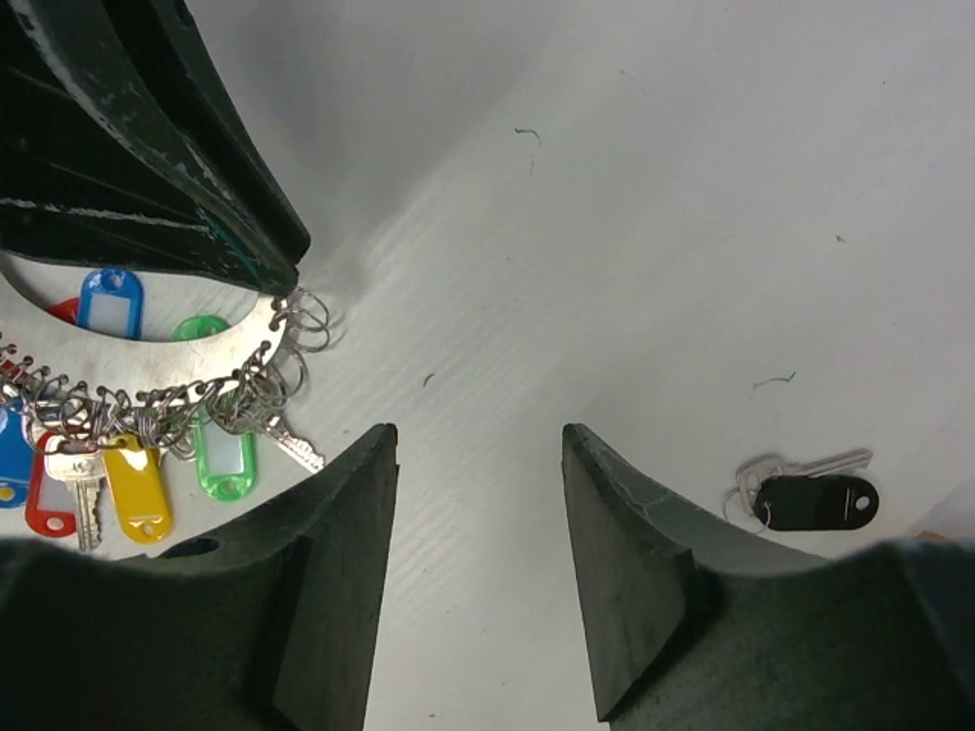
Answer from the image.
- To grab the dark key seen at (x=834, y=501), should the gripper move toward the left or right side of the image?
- Right
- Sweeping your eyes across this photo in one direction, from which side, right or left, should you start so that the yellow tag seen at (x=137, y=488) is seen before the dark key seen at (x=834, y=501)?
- Left
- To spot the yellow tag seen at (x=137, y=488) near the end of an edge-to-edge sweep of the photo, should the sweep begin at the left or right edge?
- Right
